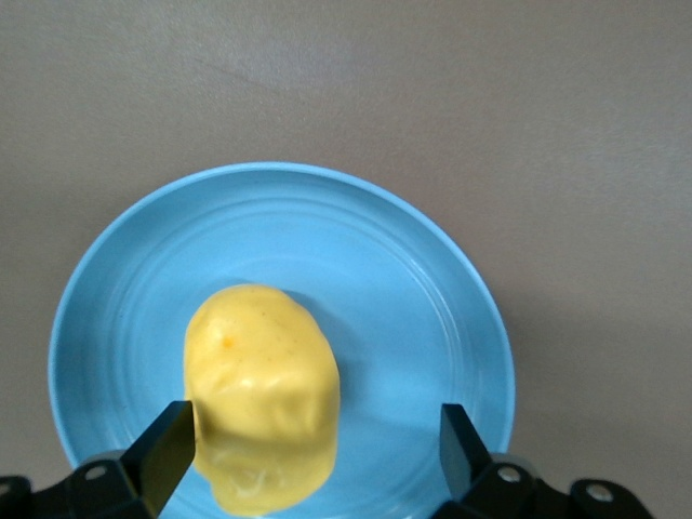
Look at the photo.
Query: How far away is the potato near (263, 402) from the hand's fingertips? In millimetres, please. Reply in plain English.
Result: 26 millimeters, roughly.
